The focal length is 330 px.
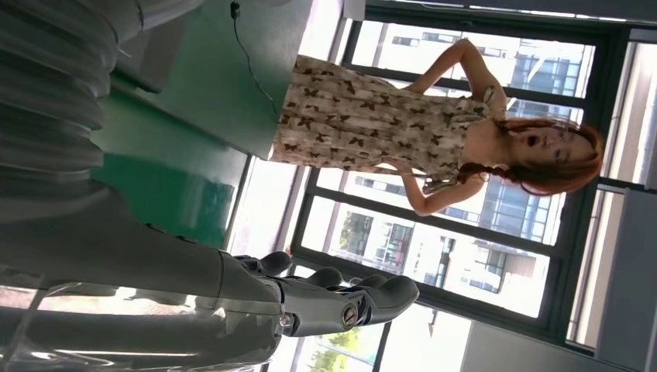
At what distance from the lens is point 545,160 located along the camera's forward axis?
0.80 m

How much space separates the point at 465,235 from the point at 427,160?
142.6cm

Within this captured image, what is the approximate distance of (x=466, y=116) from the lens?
84.9 centimetres

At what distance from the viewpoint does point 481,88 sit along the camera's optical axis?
892mm

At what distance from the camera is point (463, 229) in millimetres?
2140

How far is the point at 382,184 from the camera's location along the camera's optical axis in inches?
93.83

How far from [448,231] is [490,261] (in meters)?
0.30

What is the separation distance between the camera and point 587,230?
1903mm

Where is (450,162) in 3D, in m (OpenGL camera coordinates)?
(0.330, 0.075, -0.892)

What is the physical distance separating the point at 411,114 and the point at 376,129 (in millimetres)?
99

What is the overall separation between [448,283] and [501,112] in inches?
59.99

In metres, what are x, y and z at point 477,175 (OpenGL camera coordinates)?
(0.398, 0.040, -0.881)

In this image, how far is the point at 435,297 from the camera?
6.959 ft

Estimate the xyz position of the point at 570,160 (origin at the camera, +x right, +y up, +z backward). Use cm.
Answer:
(57.4, 7.2, -78.0)

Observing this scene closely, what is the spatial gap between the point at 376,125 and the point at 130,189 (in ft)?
2.16

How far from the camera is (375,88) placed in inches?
35.51

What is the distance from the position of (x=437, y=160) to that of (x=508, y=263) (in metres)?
1.50

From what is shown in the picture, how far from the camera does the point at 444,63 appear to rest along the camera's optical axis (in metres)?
0.92
